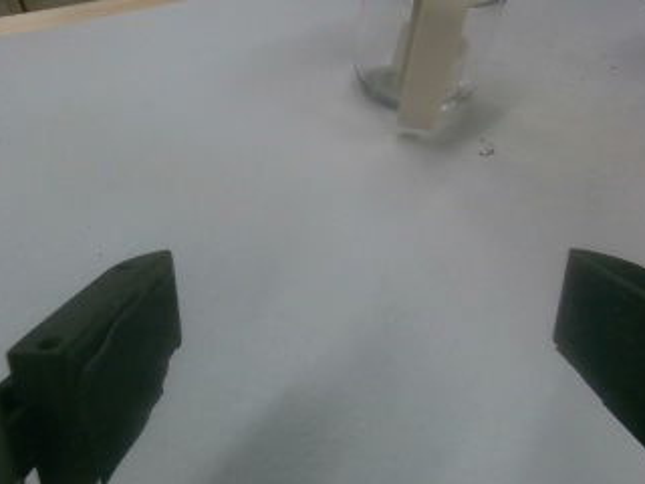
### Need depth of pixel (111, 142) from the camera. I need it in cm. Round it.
24 centimeters.

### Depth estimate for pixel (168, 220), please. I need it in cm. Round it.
20 centimeters.

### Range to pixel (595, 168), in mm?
257 millimeters.

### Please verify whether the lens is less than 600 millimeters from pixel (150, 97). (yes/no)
Yes.

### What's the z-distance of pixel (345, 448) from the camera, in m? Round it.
0.14 meters.

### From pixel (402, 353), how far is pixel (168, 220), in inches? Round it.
5 inches.

